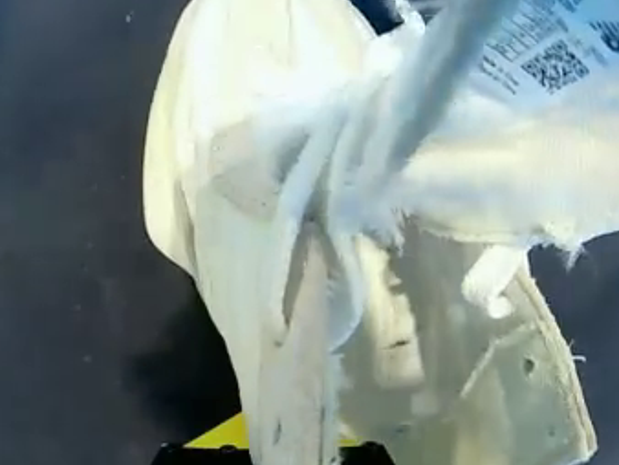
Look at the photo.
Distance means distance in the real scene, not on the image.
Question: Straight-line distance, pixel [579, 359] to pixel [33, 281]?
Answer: 31.1 centimeters

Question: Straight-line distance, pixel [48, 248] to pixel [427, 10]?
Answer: 27.0 centimeters

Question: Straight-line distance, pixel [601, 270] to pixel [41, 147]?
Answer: 34.7 centimeters

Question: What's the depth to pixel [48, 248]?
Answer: 17.0 centimeters

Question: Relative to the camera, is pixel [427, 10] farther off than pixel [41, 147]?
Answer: Yes

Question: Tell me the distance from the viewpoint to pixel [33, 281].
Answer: 16.7 centimeters

